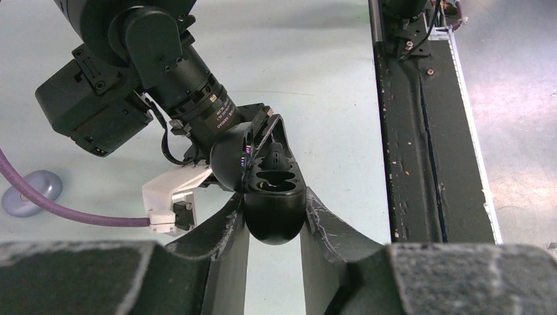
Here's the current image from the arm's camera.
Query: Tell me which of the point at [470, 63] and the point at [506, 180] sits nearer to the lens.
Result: the point at [506, 180]
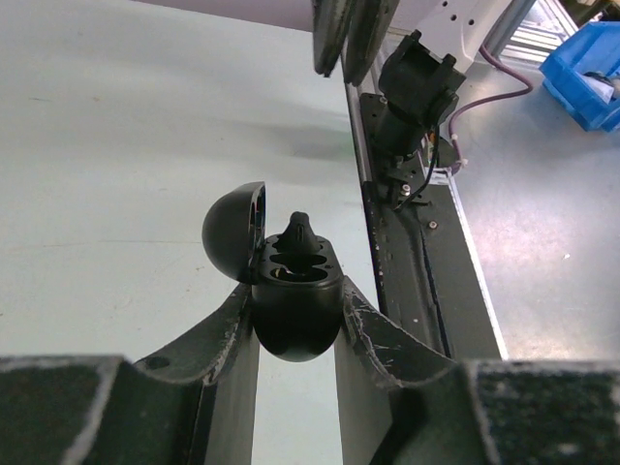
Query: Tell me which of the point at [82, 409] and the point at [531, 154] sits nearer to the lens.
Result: the point at [82, 409]
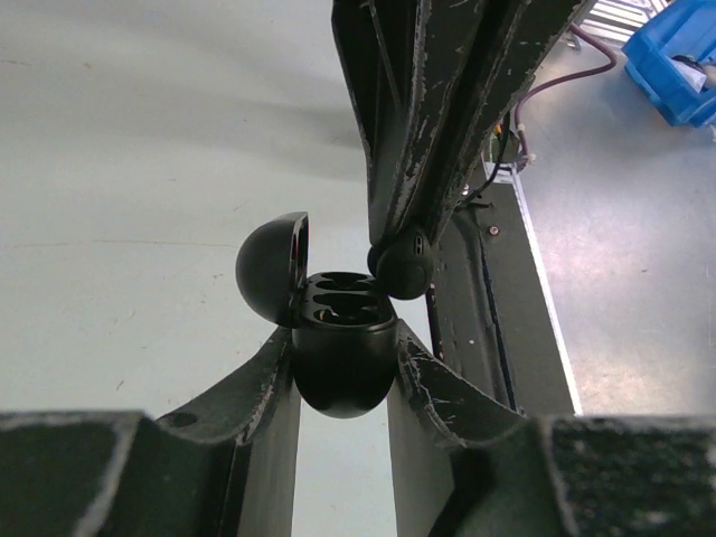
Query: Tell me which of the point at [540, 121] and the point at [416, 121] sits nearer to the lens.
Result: the point at [416, 121]
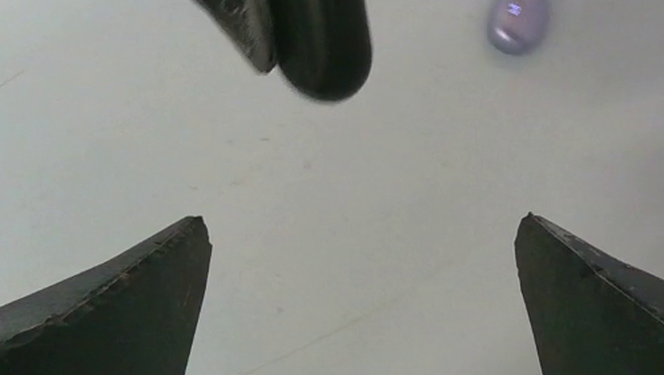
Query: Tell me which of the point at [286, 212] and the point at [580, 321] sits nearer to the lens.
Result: the point at [580, 321]
